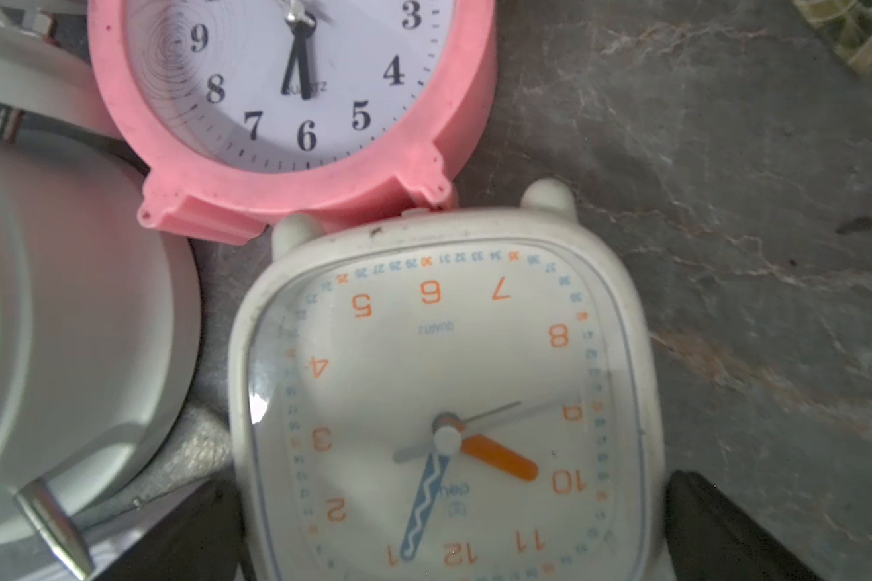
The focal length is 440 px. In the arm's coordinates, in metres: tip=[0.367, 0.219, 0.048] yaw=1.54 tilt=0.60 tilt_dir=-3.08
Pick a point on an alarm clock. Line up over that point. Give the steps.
Alarm clock: pixel (449, 427)
Spot straight below the gripper: (454, 498)
Gap right in the image ≈ 0.000 m
Gap up in the image ≈ 0.015 m
Image right, in the arm's axes = (cos(yaw), sin(yaw)) = (cos(1.54), sin(1.54)) = (0.031, 1.000)
Image up, in the arm's axes = (-sin(yaw), cos(yaw)) = (-1.000, 0.031)
Move = gap right × image right + gap up × image up = 0.000 × (0.031, 1.000) + 0.015 × (-1.000, 0.031) = (-0.015, 0.000) m
Target = tip + move = (0.367, 0.219) + (-0.015, 0.000) = (0.352, 0.219) m
Distance to move = √((-0.015)² + 0.000²) = 0.015 m
Lined up before the move (within 0.02 m)? 0.015 < 0.02, so yes
